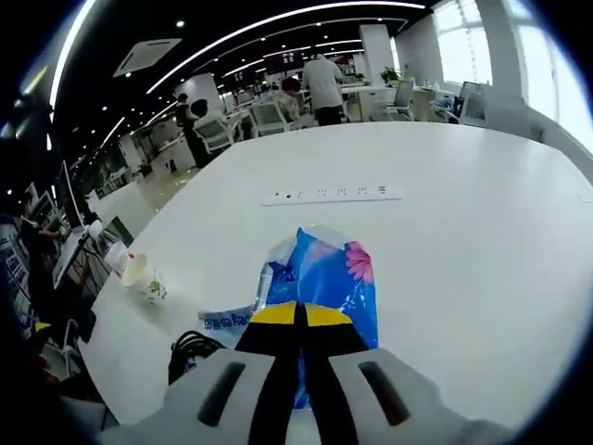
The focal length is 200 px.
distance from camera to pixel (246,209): 43 centimetres
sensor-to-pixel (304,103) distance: 236 centimetres
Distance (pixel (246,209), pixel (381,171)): 32 centimetres
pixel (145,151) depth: 381 centimetres
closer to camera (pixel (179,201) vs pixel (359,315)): Pixel (359,315)
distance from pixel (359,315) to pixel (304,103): 279 centimetres
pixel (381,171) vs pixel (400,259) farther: Pixel (381,171)
